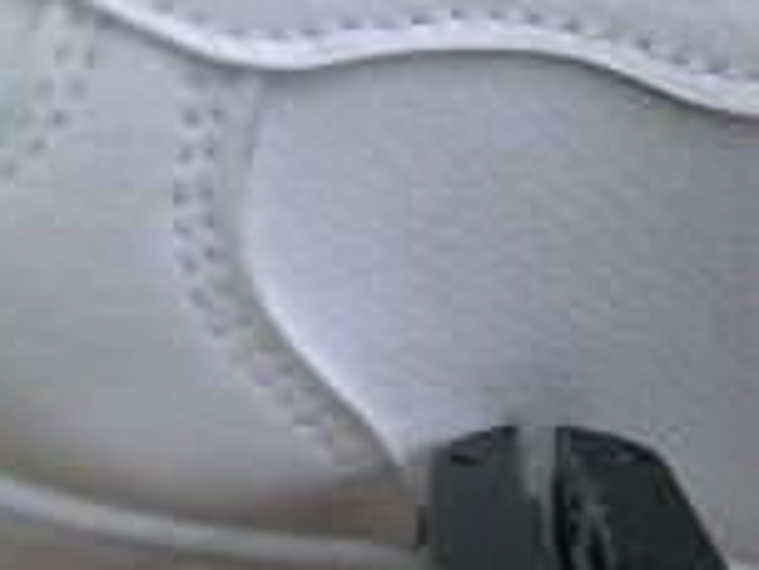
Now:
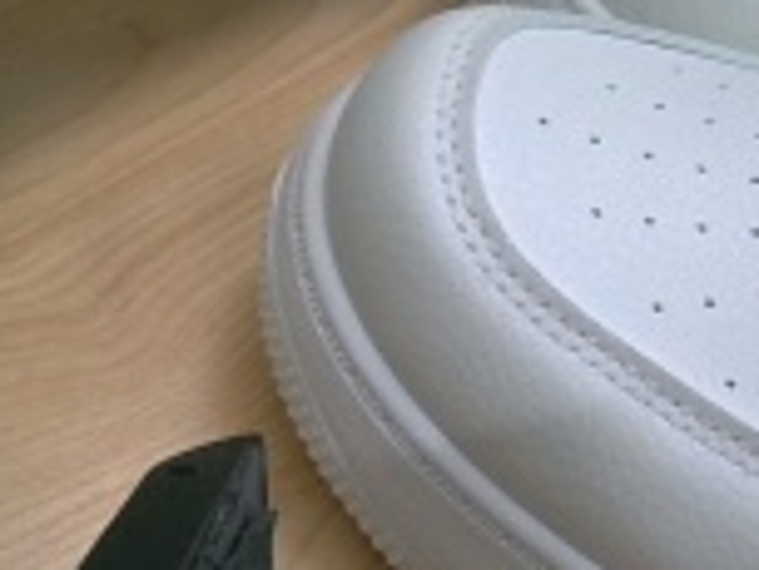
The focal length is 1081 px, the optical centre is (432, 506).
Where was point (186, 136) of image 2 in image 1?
out of view
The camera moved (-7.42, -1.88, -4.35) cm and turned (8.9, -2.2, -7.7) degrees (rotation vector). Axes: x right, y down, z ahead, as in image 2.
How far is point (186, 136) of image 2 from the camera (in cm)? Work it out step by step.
Same point in image 1: out of view, so can't triangulate
Estimated depth ≈ 19.7 cm
